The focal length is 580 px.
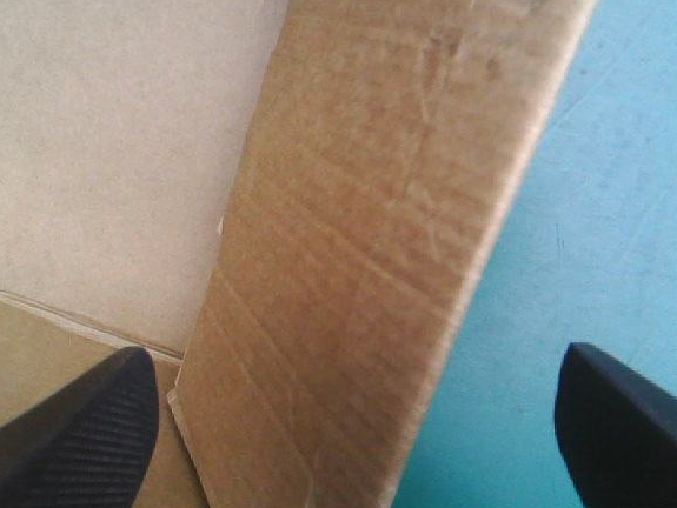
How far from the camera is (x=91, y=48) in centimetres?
19.7

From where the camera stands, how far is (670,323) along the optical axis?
206 millimetres

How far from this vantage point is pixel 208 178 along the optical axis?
20.5 cm

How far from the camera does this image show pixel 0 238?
0.214 meters

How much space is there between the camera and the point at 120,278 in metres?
0.215

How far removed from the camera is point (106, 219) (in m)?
0.211

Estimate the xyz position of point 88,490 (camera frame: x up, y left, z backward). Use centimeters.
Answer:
(-3.8, 4.0, -9.6)

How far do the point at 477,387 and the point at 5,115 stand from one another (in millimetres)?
193

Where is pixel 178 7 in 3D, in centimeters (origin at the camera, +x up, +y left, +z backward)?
(8.2, 5.3, -19.3)

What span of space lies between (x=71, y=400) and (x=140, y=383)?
0.063ft

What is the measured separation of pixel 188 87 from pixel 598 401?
159 millimetres

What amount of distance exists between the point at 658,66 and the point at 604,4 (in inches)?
1.07

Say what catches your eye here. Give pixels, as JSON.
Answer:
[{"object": "cover", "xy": [359, 214]}]

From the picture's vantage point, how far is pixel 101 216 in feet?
0.691

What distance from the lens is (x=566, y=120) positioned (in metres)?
0.195
